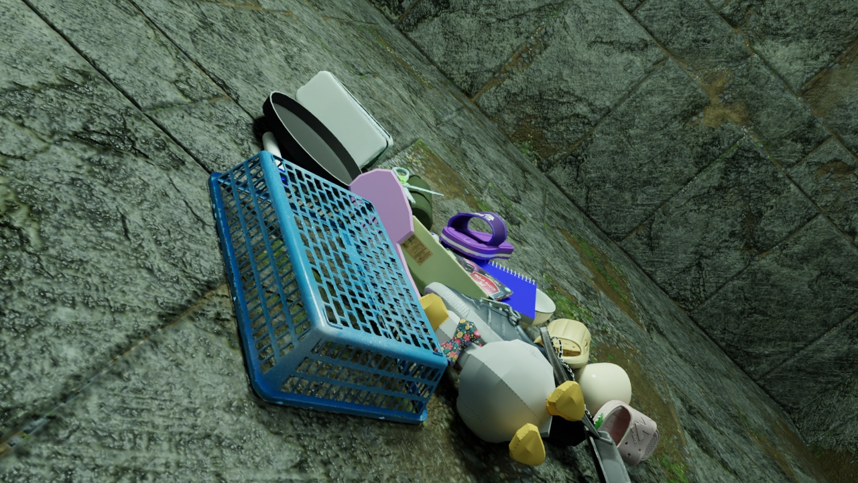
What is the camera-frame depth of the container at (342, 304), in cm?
77.8
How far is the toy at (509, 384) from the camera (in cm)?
85.1
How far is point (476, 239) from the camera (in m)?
1.224
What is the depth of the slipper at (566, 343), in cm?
121.6
